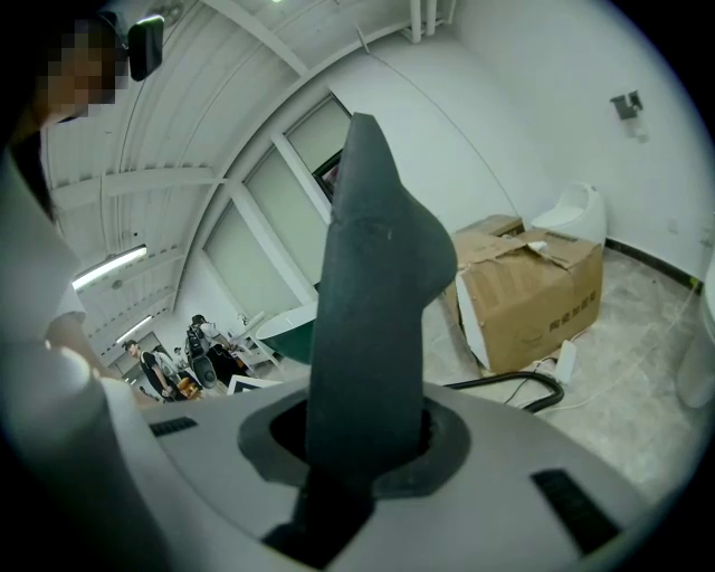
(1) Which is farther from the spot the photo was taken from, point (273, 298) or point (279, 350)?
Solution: It would be point (273, 298).
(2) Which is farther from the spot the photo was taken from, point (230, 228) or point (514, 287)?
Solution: It would be point (230, 228).
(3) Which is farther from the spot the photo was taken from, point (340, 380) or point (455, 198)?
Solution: It would be point (455, 198).
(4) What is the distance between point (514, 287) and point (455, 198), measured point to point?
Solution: It comes to 1.19m.
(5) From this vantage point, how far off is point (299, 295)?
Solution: Maybe 2.27m.
